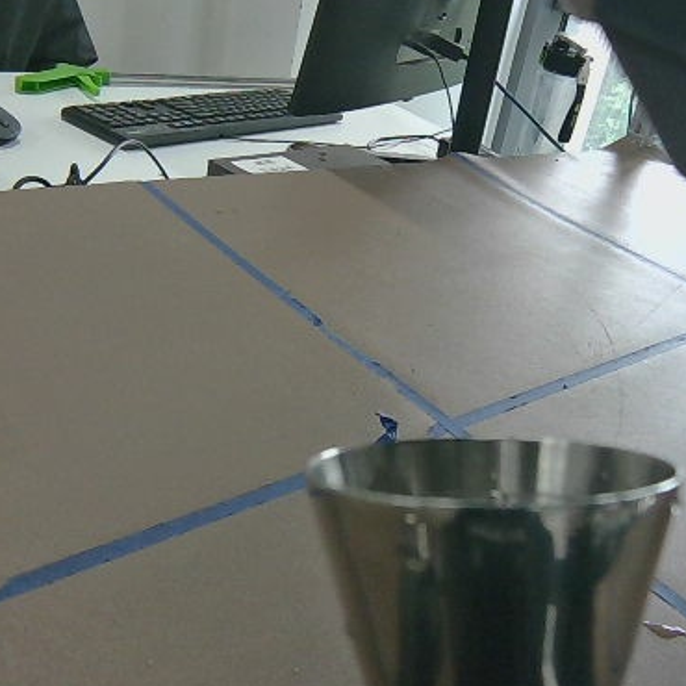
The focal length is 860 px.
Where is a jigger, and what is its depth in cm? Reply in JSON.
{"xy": [494, 590], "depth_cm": 18.1}
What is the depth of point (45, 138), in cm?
108.8
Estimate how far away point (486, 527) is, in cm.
17.7
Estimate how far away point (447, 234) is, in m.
0.808
